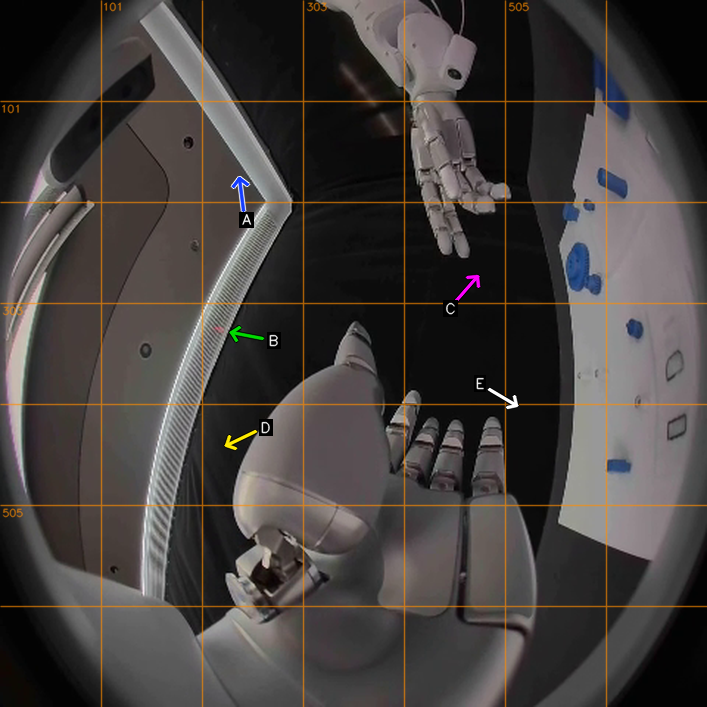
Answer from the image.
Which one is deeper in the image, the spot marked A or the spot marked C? the spot marked A
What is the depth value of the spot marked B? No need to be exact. about 1096 millimeters
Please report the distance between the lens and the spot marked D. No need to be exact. about 771 millimeters
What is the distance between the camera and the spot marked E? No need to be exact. about 337 millimeters
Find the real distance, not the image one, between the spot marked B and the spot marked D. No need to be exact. about 578 millimeters
